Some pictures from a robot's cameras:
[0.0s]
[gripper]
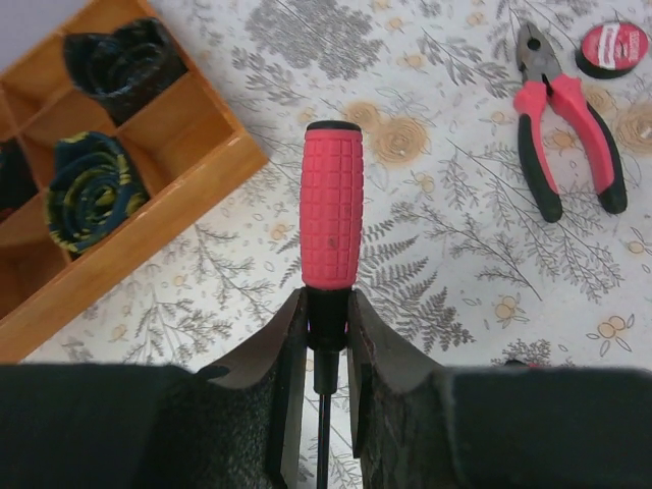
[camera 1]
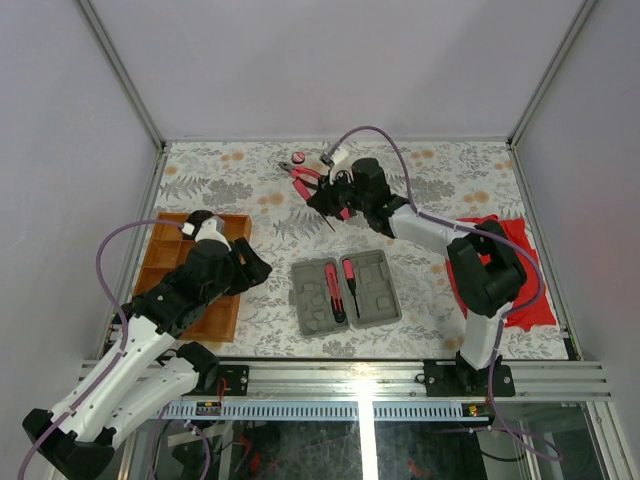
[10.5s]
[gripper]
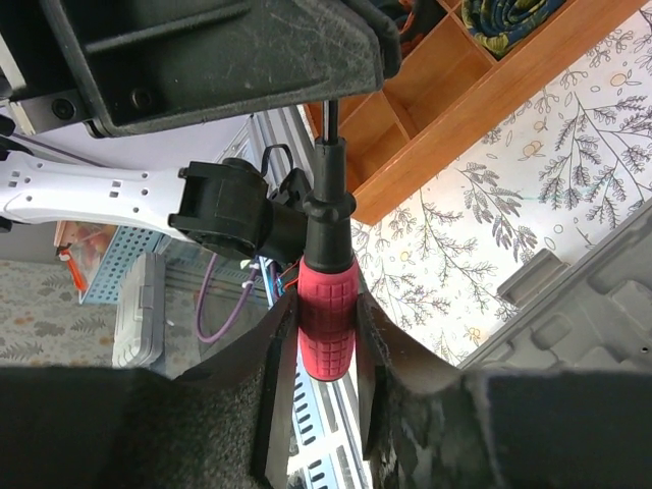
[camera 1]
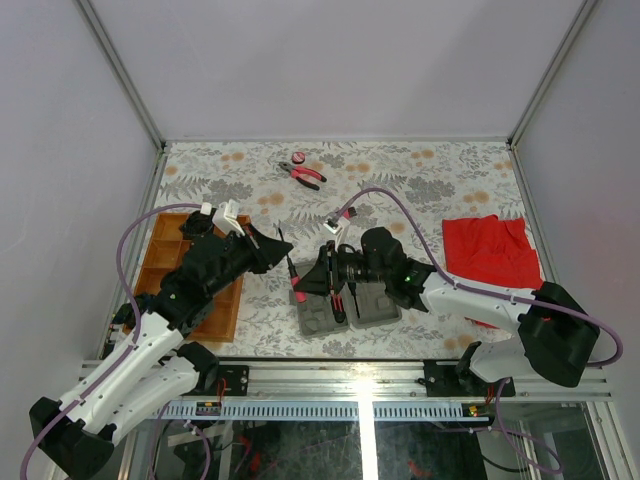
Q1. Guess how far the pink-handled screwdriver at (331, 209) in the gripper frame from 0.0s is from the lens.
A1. 13.1 cm

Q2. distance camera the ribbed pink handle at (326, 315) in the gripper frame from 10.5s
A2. 12.0 cm

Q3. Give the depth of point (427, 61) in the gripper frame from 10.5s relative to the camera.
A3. 36.1 cm

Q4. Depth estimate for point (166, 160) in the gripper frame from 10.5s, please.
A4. 68.1 cm

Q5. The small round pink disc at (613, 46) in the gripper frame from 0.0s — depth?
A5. 28.7 cm

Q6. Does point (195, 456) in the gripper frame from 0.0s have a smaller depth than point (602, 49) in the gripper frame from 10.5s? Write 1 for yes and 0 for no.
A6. 1

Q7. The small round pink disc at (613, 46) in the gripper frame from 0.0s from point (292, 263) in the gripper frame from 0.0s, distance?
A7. 28.6 cm

